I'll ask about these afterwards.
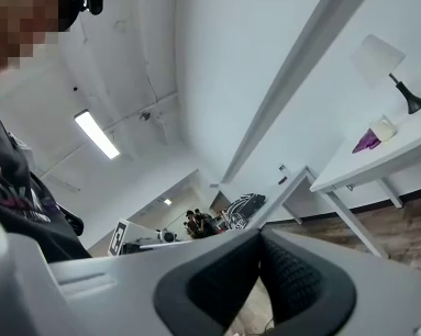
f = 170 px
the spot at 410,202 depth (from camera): 0.66 m
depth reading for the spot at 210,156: 3.33 m
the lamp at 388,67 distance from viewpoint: 0.29 m
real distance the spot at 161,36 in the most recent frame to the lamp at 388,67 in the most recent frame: 2.44 m
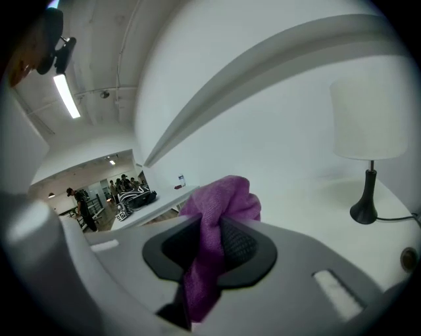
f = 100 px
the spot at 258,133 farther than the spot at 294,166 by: 0.09 m
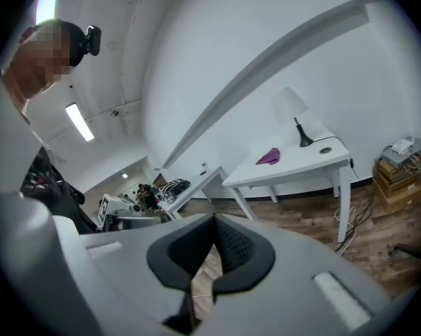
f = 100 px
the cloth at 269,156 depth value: 0.65 m
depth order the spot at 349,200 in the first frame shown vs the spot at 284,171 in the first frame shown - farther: The spot at 284,171 in the first frame shown
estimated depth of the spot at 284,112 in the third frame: 0.46 m
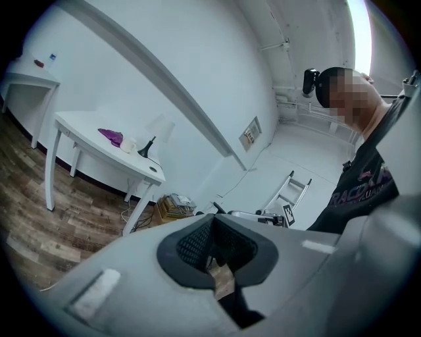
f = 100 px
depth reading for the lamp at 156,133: 0.65 m
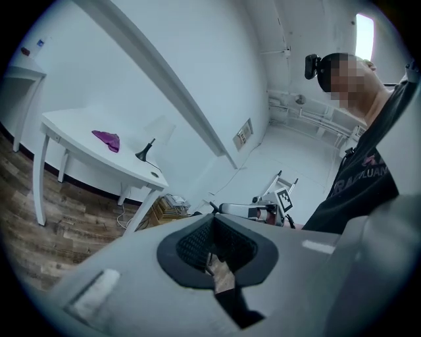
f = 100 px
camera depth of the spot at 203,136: 1.34 m
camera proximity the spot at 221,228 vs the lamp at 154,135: The spot at 221,228
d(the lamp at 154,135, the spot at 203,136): 0.81 m
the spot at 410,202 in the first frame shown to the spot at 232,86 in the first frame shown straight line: 1.90 m
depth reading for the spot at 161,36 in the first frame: 1.85 m
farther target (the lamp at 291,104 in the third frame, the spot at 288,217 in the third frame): The spot at 288,217 in the third frame
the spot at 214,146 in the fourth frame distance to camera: 1.50 m
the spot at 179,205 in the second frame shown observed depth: 1.74 m
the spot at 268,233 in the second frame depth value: 0.06 m
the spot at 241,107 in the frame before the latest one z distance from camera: 1.29 m
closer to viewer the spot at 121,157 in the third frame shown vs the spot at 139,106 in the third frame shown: The spot at 139,106 in the third frame shown
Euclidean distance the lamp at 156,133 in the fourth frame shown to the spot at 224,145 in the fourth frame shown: 1.12 m
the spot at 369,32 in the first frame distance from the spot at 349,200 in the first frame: 1.44 m
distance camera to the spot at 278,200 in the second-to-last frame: 1.50 m
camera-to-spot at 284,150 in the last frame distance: 1.97 m
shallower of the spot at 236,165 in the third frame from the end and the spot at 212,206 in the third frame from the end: The spot at 236,165 in the third frame from the end
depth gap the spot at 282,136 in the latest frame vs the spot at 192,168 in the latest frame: 0.60 m
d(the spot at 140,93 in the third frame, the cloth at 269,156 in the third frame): 2.90 m
